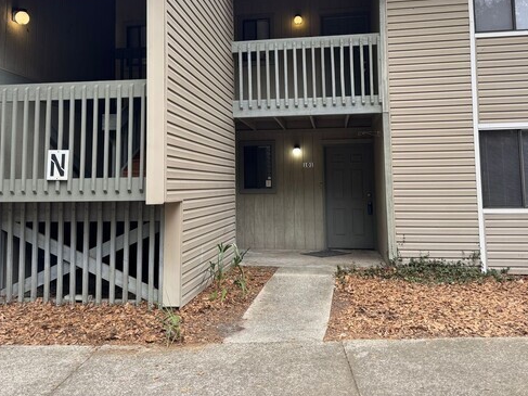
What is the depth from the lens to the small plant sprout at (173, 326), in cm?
446.3
